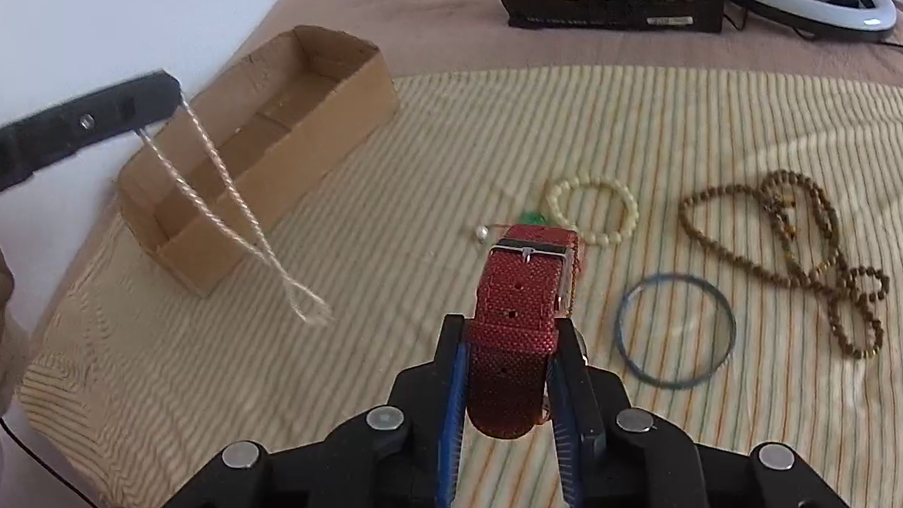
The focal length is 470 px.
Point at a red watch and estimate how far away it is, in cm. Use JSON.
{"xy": [524, 293], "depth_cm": 10.7}
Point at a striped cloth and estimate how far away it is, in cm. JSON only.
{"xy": [109, 380], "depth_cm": 28.3}
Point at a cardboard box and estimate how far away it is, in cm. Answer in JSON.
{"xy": [285, 112], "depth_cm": 44.7}
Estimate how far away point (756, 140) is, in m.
0.32
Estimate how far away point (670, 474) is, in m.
0.06
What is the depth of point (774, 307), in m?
0.24
